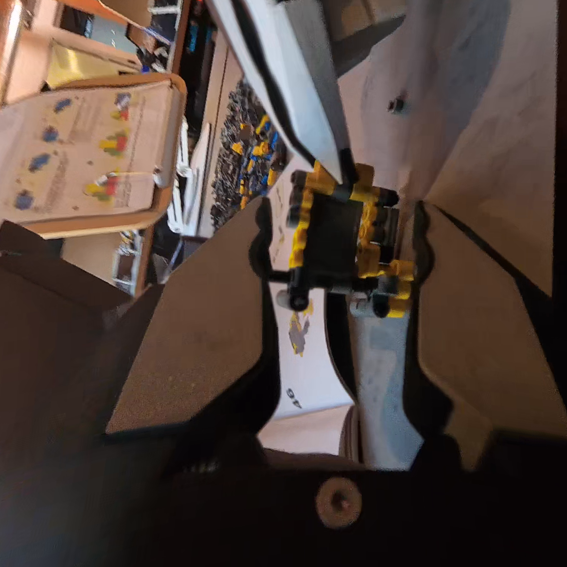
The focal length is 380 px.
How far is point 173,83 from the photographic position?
26.47 inches

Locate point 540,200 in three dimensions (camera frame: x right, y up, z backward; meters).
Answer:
(0.075, 0.024, -0.097)

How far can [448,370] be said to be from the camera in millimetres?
70

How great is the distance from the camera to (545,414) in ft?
0.20

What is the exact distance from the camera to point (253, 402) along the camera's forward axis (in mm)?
76

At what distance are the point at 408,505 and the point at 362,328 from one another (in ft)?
0.42

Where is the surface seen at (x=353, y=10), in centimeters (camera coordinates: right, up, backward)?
(2.5, 9.5, -11.9)

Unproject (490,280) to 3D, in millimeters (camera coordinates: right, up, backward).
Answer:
(51, 1, -87)

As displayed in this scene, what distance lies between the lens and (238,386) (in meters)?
0.07

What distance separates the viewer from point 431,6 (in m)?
0.15

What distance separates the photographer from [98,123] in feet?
2.12

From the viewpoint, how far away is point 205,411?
0.07 m

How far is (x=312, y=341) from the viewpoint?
194 mm
